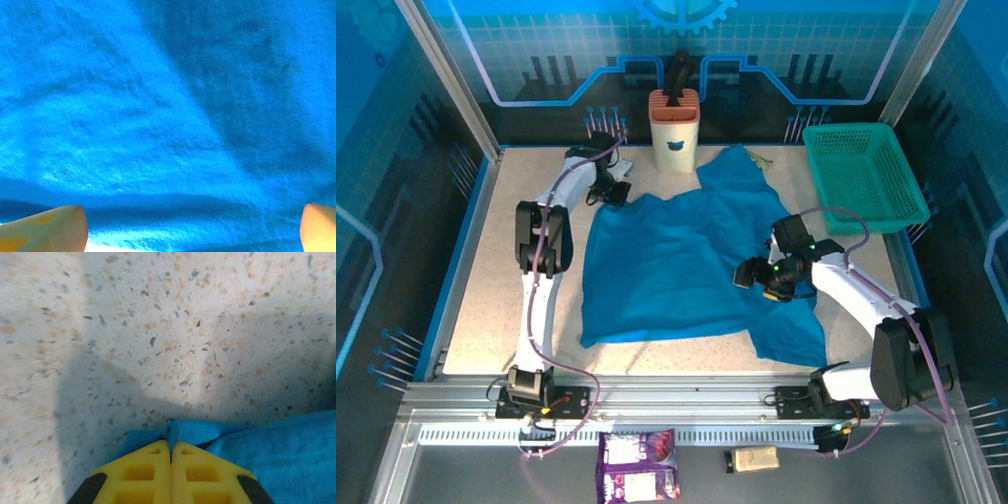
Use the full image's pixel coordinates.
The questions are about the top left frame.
### Which is the closer of the two, point (76, 13) or point (273, 144)?
point (273, 144)

### distance point (221, 69) and the cloth located at (174, 95)
(in centimetres) No need to be exact. Number only.
3

### I'm trying to tell which is farther from the camera, the cloth located at (174, 95) or point (323, 32).
cloth located at (174, 95)

### I'm wondering how far point (136, 224) is from point (234, 13). (in centimetres) No need to be exact. Number only.
15

### Which is closer: point (91, 60), point (136, 224)?
point (91, 60)

### Find the depth of point (234, 13). (in centimetres) No need to be exact. Number only.
13

### Does point (221, 69) lie beyond 32cm of the camera? (Y/N)
N

### What is the true 3D distance from point (323, 32) to point (273, 144)? (in centimetres) No need to be exact. Number only.
6

